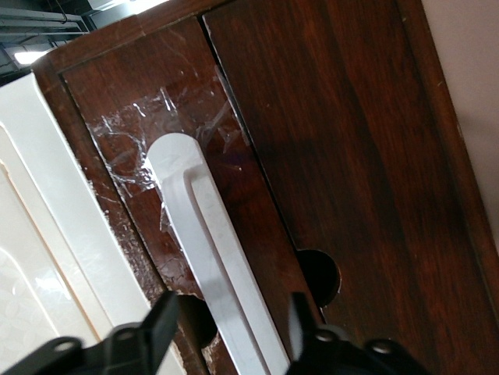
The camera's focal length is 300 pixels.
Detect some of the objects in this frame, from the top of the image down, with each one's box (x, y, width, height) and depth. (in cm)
- dark wooden cabinet: [34, 0, 465, 375], 17.9 cm
- white panel: [0, 74, 150, 296], 18.5 cm
- clear plastic tape: [90, 88, 152, 110], 17.1 cm
- white plastic handle: [147, 134, 142, 241], 16.4 cm

